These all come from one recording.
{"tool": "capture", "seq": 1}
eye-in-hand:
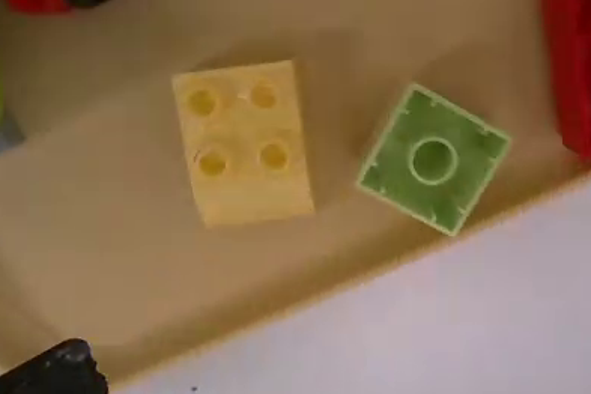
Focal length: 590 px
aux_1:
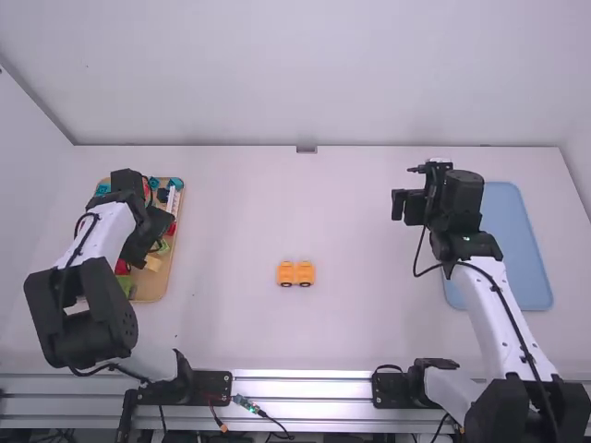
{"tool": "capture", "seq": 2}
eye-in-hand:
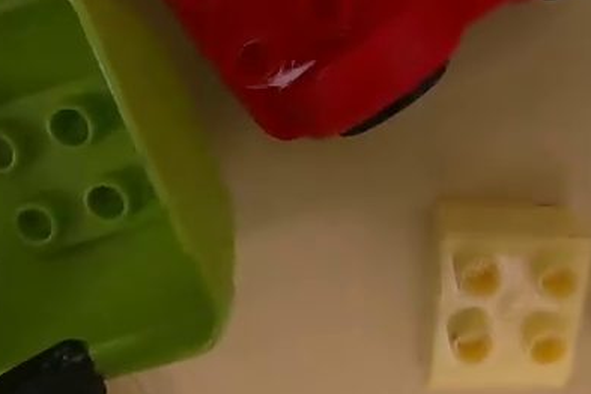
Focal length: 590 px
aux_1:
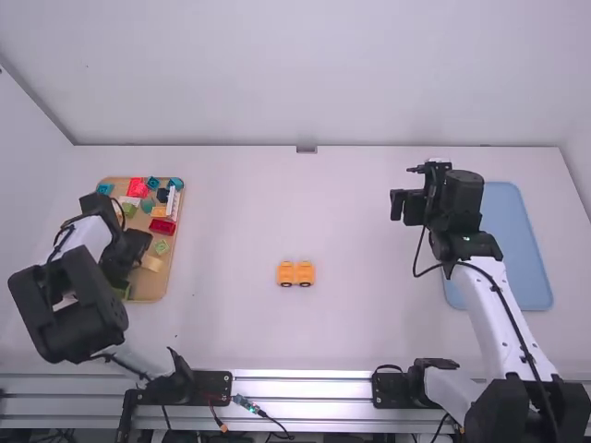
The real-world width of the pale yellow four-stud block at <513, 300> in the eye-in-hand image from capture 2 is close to 3.3cm.
